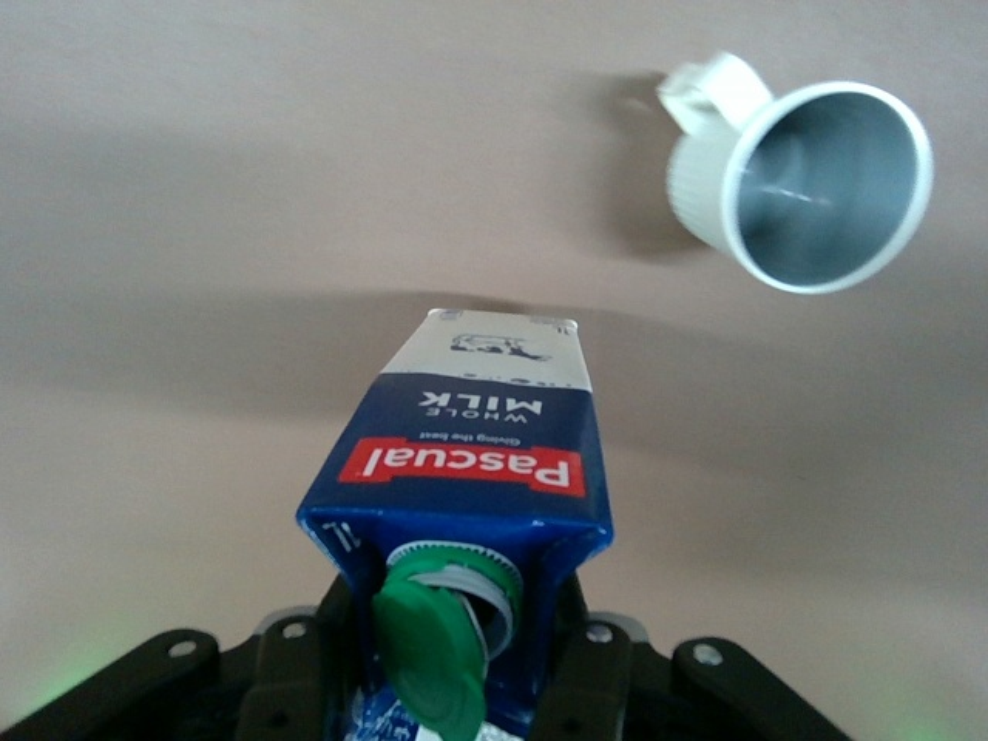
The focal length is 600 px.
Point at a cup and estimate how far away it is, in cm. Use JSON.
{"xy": [808, 184], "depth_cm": 31.5}
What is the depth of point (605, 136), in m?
0.32
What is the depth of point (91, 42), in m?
0.30
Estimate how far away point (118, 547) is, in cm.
42.5
